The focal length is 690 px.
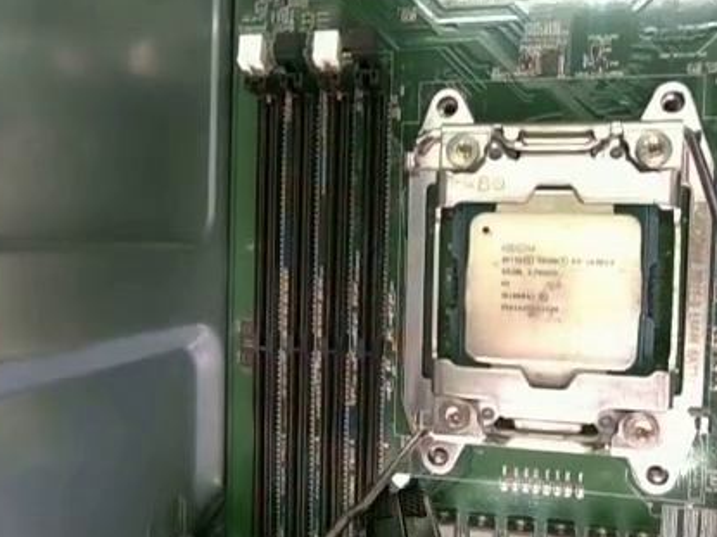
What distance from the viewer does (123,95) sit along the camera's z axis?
0.153 meters

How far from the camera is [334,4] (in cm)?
19.1

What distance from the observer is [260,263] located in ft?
0.637

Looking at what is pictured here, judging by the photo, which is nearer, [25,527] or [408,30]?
[25,527]

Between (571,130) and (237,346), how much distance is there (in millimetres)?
108

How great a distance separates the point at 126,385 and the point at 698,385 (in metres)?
0.140

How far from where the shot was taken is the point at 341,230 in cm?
18.8

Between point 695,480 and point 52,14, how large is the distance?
0.588ft

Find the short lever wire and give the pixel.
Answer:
(377, 487)

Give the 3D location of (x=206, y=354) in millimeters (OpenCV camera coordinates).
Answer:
(-43, 25, 196)

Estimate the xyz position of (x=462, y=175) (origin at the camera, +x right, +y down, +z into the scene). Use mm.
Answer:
(26, -24, 175)

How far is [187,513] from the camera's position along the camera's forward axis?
193 mm

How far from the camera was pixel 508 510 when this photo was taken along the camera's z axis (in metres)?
0.181

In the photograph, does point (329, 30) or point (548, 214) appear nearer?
point (548, 214)

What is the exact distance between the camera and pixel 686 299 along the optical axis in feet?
0.551

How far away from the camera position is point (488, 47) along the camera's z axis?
0.180 meters

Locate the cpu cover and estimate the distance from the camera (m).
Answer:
(553, 415), 0.172 m

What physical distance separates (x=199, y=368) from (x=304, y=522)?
5.3 cm

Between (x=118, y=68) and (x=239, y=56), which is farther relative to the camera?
(x=239, y=56)
